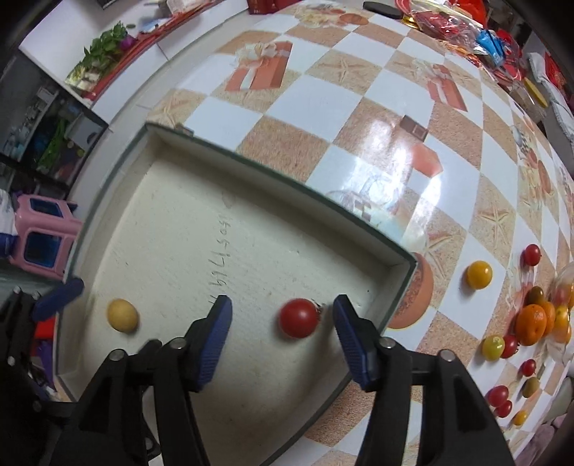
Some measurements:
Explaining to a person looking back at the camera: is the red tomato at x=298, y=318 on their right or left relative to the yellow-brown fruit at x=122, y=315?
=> Left
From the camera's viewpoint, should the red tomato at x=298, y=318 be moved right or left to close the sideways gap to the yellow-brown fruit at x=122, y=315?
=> Left
